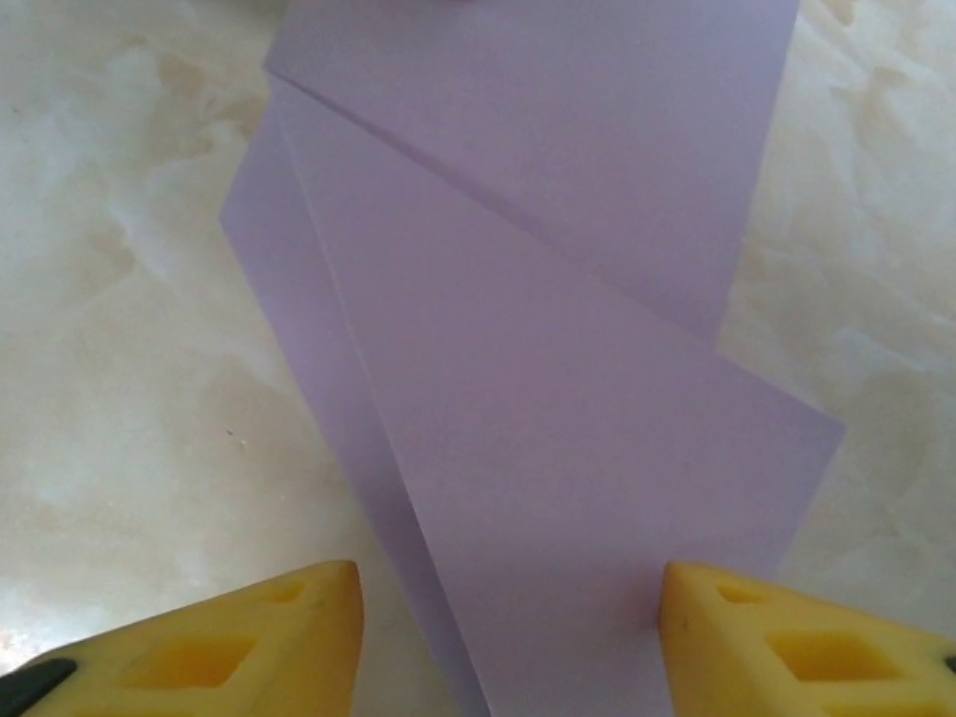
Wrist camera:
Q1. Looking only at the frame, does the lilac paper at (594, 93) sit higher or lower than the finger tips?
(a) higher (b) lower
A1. a

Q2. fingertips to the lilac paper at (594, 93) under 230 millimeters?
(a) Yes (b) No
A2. a

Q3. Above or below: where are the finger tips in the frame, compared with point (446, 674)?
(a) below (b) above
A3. b

